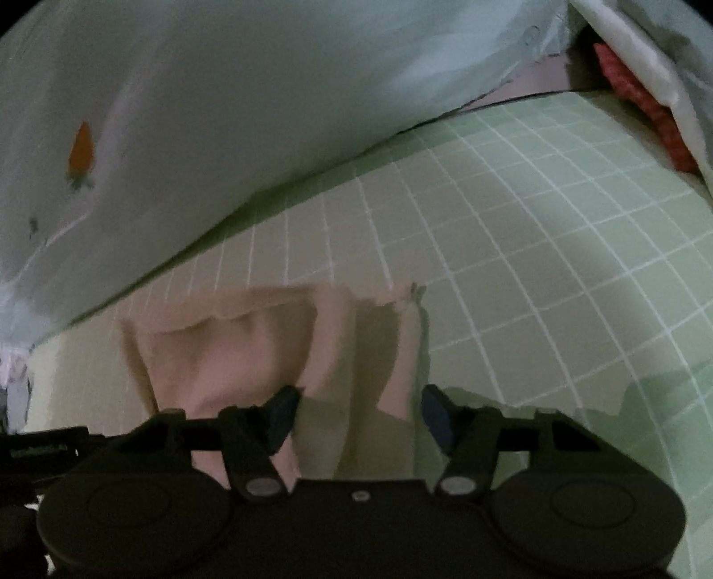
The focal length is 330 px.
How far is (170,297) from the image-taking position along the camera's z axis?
1.127ft

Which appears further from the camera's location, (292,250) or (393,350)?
(292,250)

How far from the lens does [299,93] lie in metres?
0.27

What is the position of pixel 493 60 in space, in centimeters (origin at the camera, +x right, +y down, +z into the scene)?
(14.6, -29.0, 28.3)

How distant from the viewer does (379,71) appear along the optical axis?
26.8 centimetres

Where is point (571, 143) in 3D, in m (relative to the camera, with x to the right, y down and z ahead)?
(0.219, -0.180, 0.276)

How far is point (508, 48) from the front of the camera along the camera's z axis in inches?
10.80

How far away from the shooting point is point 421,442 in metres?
0.16

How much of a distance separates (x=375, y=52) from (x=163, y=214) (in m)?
0.29

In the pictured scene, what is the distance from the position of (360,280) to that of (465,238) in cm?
8.8

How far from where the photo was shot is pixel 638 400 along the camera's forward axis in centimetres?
14.0

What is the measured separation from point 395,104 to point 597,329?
295 mm

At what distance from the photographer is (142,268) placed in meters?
0.38

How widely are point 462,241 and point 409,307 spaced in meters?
0.08

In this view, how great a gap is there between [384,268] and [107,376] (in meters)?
0.36

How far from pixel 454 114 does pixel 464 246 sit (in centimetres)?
24.3

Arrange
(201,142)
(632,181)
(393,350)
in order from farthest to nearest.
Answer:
(201,142) → (632,181) → (393,350)

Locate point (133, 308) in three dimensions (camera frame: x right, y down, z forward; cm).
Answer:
(-31.7, -0.4, 37.1)

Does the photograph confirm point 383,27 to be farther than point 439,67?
No

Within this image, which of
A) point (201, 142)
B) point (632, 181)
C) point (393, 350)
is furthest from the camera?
point (201, 142)

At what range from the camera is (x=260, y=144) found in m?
0.30

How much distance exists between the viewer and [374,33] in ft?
0.76
